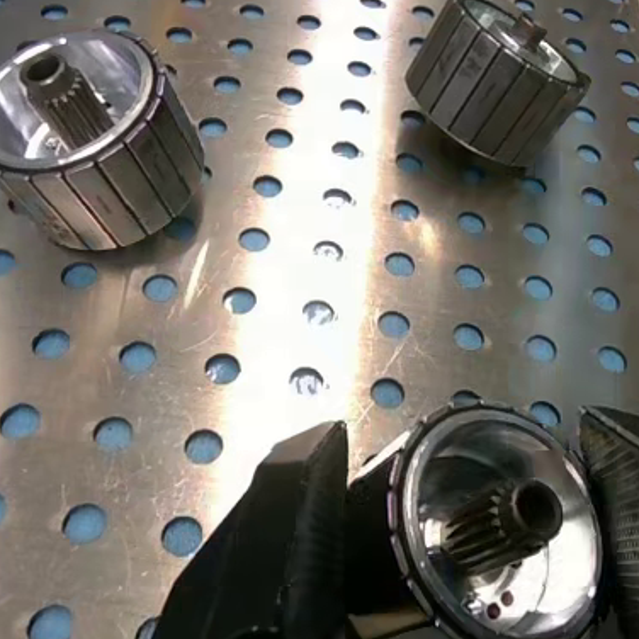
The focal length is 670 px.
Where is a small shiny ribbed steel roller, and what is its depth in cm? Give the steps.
Position in the image: (488, 79)
Endpoints: (428, 36), (560, 124)
Size in pixels = √((560 − 428)² + (124 − 36)²) = 159 px
True size ≈ 3.6 cm
Distance from the camera = focal length × true size / size in pixels = 670 × 3.6 / 159 = 15.2 cm
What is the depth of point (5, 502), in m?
0.107
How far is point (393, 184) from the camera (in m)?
0.156
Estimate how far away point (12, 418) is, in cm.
11.6
